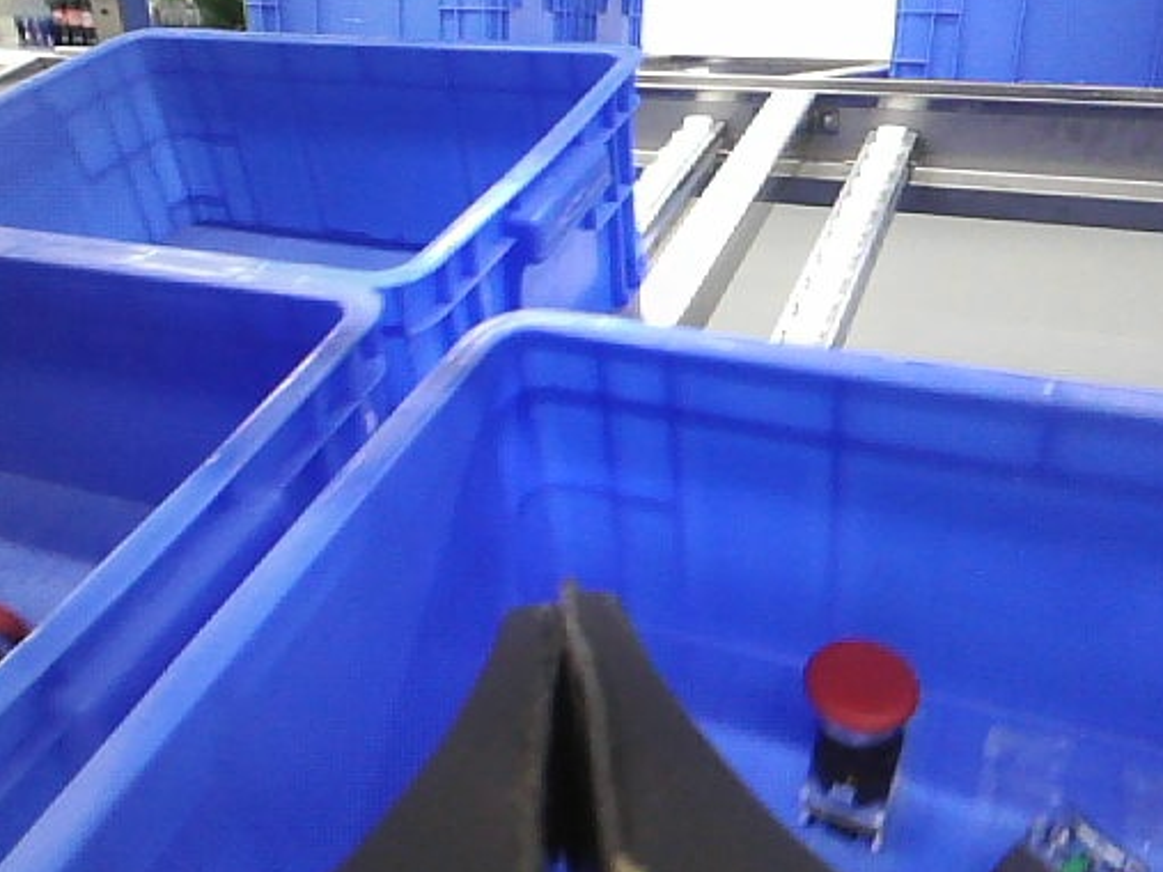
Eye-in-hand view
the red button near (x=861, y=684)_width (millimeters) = 38
